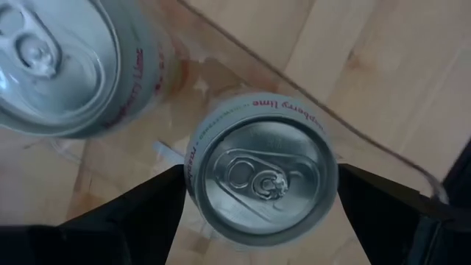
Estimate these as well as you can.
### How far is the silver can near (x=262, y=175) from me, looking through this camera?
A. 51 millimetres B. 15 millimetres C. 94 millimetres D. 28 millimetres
C

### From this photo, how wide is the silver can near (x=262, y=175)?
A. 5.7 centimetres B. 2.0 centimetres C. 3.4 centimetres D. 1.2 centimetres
A

